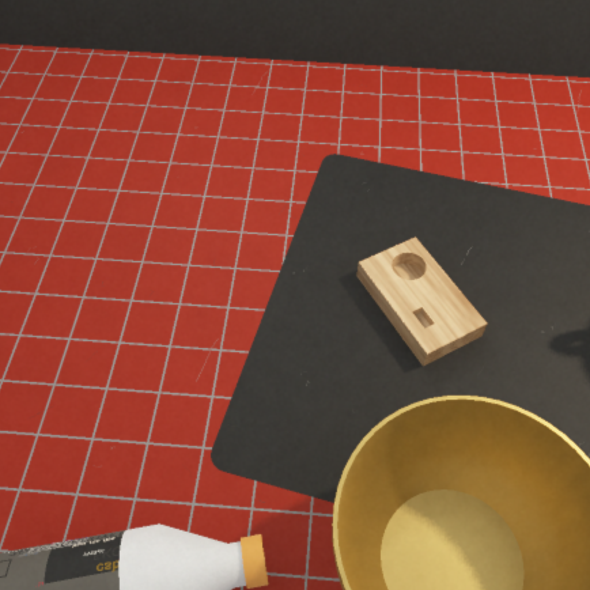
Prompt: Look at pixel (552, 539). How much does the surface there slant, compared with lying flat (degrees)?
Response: Roughly 53°.

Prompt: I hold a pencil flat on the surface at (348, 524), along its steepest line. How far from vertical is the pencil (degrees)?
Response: Roughly 23°.

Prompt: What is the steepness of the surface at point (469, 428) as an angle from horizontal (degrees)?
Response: Roughly 75°.

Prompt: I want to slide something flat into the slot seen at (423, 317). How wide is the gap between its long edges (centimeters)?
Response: Roughly 1 centimetre.

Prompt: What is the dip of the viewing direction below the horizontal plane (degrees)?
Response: Roughly 55°.

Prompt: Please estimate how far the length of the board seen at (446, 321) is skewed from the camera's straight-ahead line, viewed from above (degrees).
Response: Roughly 28°.

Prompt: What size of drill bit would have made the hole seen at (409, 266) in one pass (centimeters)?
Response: Roughly 3 centimetres.

